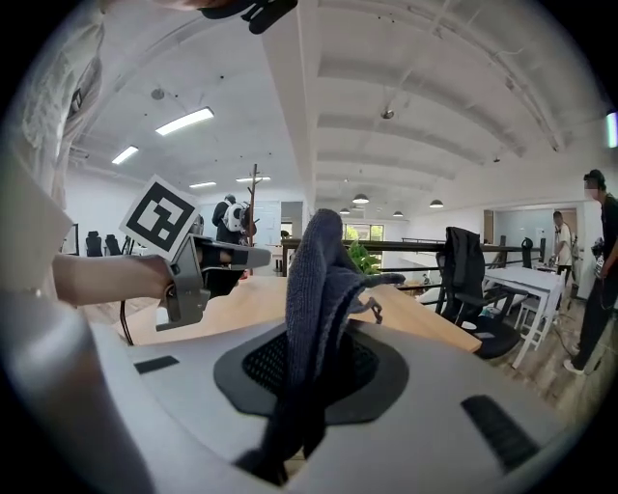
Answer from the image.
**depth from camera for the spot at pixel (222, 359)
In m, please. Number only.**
0.048

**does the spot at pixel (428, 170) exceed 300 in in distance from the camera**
No

